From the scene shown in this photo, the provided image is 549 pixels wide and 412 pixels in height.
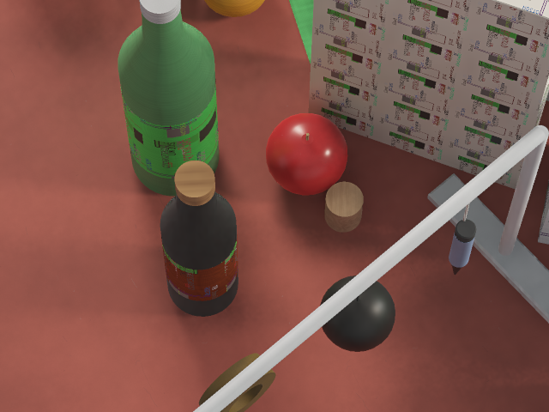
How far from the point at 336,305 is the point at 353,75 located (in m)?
0.29

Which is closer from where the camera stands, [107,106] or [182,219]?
[182,219]

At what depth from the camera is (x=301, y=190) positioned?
1.79m

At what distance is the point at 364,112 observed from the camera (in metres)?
1.80

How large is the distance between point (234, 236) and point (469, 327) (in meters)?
0.24

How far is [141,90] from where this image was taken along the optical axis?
1649 millimetres

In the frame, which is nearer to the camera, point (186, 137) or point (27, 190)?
point (186, 137)

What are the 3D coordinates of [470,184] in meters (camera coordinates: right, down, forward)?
(0.143, -0.016, 1.550)

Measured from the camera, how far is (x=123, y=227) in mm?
1817

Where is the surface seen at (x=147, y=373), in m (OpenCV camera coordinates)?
(-0.106, 0.139, 1.769)

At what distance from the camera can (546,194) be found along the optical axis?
1.82 meters

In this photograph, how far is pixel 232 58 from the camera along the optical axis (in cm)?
187.6

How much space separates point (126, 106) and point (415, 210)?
28.1cm

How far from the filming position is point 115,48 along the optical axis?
1.88 meters

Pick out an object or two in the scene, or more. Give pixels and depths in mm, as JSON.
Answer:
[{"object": "ball", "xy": [361, 318], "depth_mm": 1557}]

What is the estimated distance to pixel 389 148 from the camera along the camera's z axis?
184.5cm

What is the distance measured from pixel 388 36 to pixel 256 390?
303 mm
